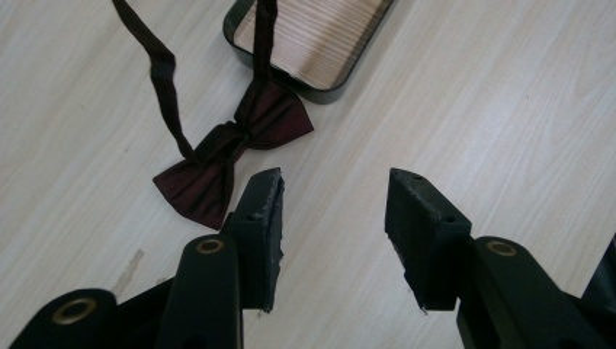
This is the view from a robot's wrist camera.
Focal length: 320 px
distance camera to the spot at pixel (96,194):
24 cm
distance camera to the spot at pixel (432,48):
25 cm
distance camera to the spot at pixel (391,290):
23 cm
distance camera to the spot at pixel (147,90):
25 cm
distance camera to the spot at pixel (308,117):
24 cm
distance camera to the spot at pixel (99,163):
24 cm
